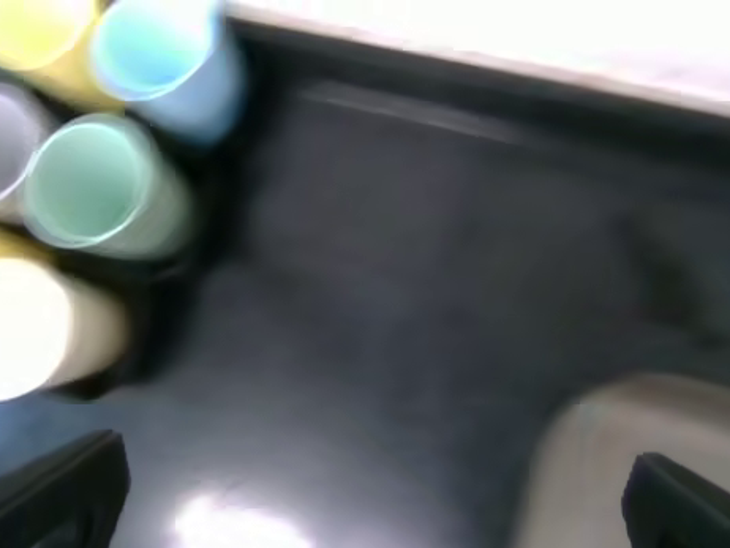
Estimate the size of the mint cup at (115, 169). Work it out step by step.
True span ≈ 7.8 cm
Endpoints: (99, 255), (125, 118)
Span in pixels = √((125 − 99)² + (255 − 118)²) = 139 px
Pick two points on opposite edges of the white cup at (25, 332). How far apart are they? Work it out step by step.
True span ≈ 7.6 cm
Endpoints: (4, 259), (41, 388)
Span in pixels = √((41 − 4)² + (388 − 259)²) = 134 px
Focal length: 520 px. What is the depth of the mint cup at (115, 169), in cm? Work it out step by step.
Distance from the camera = focal length × true span ÷ span in pixels = 520 × 7.8 ÷ 139 = 29.2 cm
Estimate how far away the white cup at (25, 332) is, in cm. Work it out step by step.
Distance from the camera = focal length × true span ÷ span in pixels = 520 × 7.6 ÷ 134 = 29.5 cm
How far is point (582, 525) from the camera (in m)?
0.307
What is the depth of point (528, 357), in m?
0.326
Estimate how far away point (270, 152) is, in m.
0.371
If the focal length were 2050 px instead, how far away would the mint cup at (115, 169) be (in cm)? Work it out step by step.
Distance from the camera = focal length × true span ÷ span in pixels = 2050 × 7.8 ÷ 139 = 115.0 cm
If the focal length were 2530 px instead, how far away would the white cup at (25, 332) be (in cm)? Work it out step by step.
Distance from the camera = focal length × true span ÷ span in pixels = 2530 × 7.6 ÷ 134 = 143.5 cm
